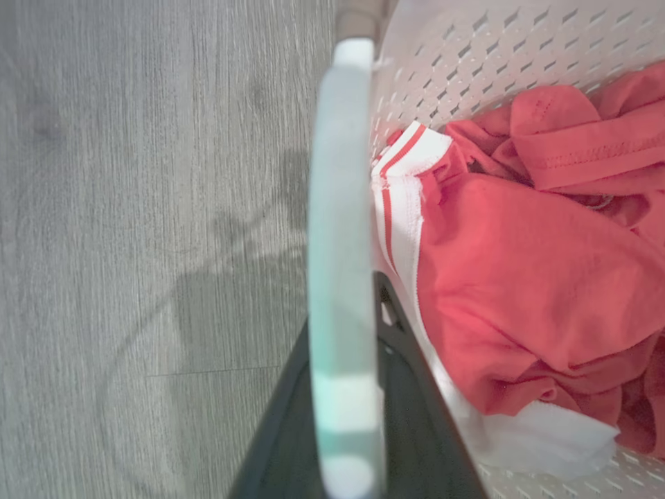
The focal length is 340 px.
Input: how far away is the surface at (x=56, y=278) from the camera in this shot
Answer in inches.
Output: 9.0 in.
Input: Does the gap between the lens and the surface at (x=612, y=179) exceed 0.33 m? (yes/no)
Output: No.
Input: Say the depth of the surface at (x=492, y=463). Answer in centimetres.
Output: 16.1 cm.
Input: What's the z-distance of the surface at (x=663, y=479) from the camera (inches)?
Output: 5.8 in.
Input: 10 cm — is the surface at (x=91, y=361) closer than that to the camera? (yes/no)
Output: No.
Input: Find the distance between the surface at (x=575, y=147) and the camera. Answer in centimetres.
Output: 14.1 cm.
